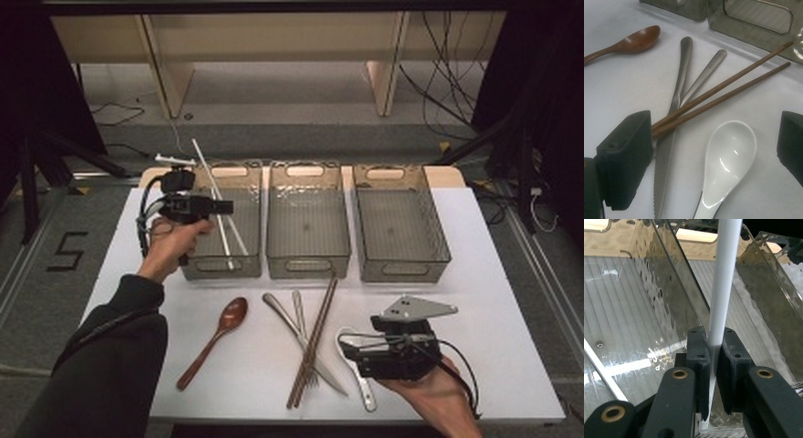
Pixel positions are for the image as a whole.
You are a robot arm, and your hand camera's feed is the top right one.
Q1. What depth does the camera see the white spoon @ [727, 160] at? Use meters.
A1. 0.171 meters

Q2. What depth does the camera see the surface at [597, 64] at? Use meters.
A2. 0.286 meters

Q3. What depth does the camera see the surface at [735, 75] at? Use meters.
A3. 0.230 meters

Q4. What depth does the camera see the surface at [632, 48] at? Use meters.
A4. 0.277 meters

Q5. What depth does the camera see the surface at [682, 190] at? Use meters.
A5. 0.176 meters

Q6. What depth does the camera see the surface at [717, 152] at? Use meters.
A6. 0.175 meters

